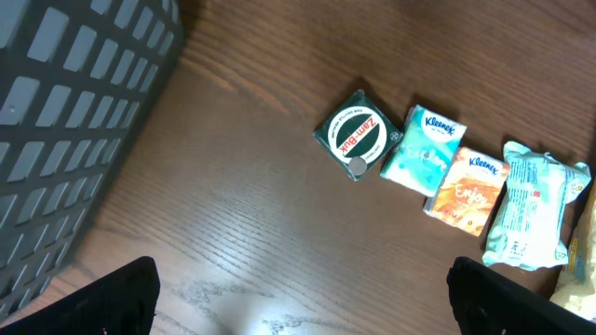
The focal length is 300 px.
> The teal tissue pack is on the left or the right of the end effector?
right
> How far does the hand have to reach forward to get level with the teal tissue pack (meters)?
0.182
